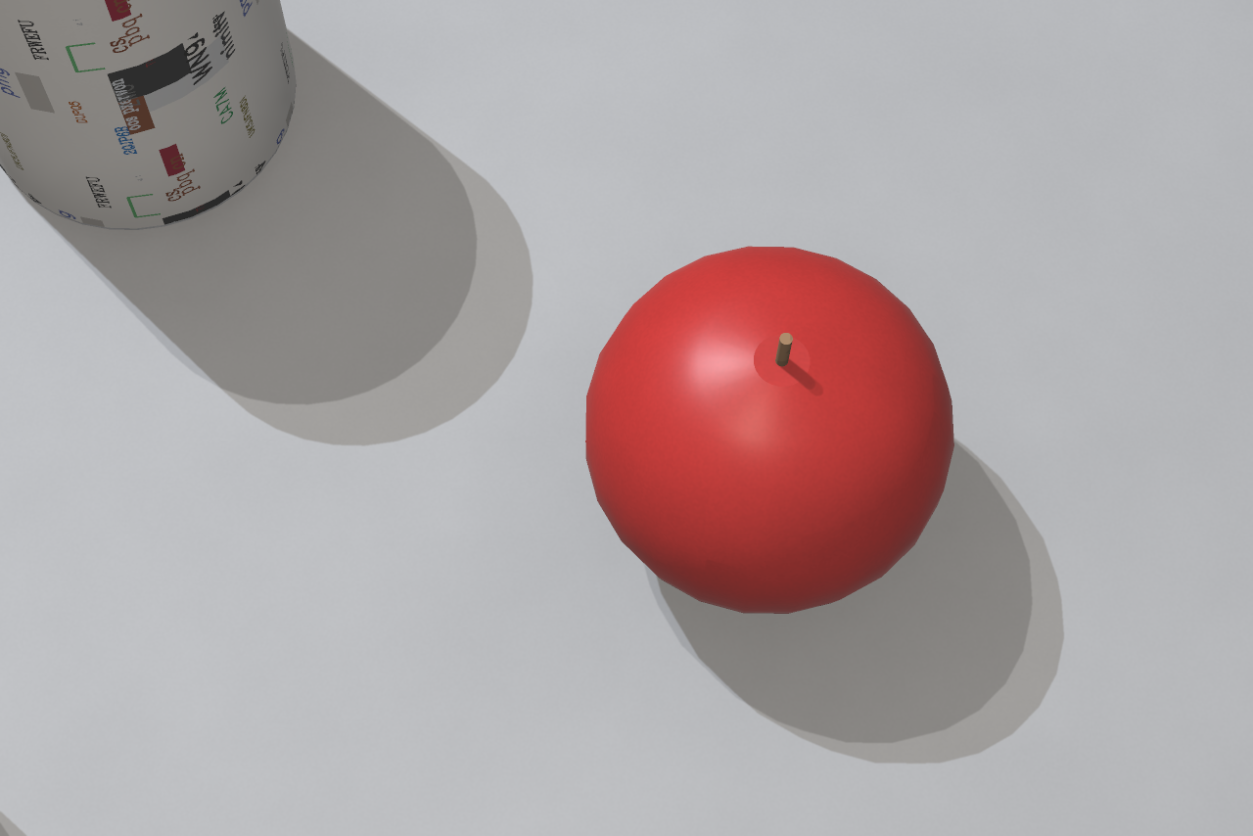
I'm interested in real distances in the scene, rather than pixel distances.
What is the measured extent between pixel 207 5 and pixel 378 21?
3.65 inches

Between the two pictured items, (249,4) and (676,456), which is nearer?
(676,456)

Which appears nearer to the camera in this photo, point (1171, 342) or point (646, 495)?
point (646, 495)

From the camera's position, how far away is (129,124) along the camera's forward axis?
1.534 ft

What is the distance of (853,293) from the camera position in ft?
1.440

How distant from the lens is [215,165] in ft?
1.632

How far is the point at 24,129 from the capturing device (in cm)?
47.2

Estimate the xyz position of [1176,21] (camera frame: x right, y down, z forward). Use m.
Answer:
(0.135, -0.097, 0.541)

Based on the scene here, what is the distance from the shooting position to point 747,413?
0.424m

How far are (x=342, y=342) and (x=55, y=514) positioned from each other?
0.074 metres

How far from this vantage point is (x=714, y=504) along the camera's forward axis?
1.400ft

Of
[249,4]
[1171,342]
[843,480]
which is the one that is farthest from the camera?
[1171,342]

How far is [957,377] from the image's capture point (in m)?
0.503

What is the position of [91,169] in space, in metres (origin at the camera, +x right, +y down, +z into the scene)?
(-0.117, -0.054, 0.483)

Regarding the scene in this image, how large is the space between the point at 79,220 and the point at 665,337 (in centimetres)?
15.5

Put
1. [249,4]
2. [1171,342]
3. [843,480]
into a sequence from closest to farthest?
[843,480]
[249,4]
[1171,342]

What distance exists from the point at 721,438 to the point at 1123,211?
0.148 m

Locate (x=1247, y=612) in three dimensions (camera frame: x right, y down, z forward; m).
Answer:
(0.136, 0.043, 0.483)

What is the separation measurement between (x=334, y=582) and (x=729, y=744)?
93 millimetres

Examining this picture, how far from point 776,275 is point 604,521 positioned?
0.079 meters

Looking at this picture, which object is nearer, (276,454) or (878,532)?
(878,532)

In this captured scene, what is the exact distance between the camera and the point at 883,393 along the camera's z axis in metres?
0.429

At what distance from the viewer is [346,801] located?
463mm
